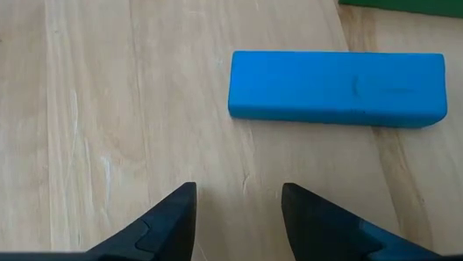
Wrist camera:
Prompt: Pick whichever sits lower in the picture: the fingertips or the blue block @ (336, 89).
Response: the fingertips

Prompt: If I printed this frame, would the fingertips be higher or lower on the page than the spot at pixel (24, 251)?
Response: higher

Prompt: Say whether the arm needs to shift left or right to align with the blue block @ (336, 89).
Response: right

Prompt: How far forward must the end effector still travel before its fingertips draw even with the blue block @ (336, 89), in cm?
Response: 0.8

